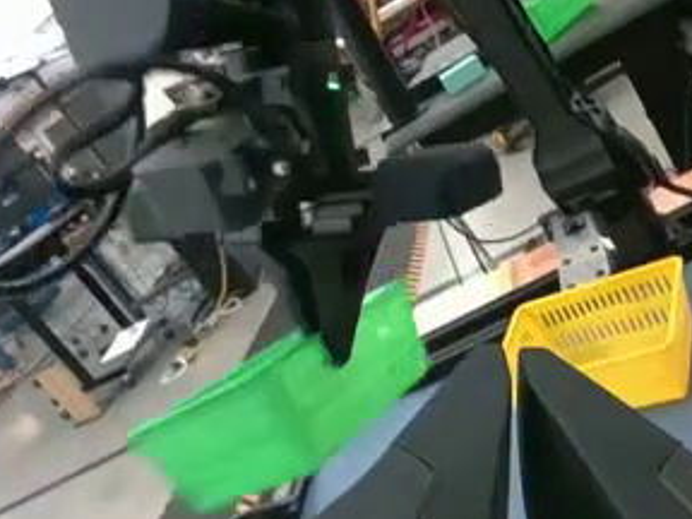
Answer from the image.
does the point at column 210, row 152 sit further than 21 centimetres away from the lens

yep

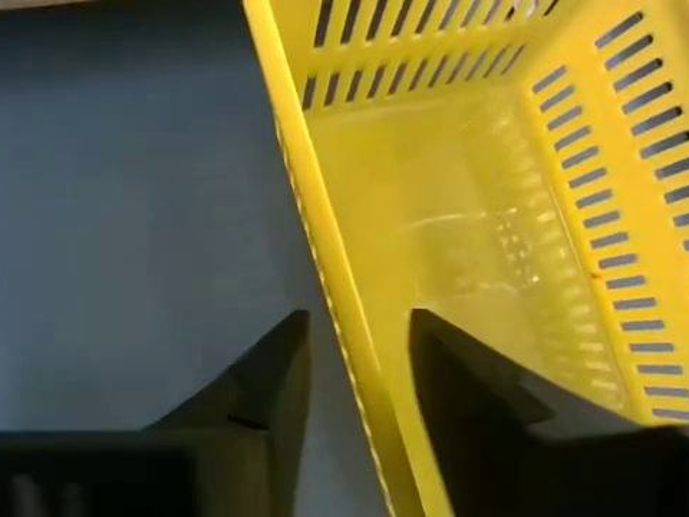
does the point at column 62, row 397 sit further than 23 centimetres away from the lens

nope

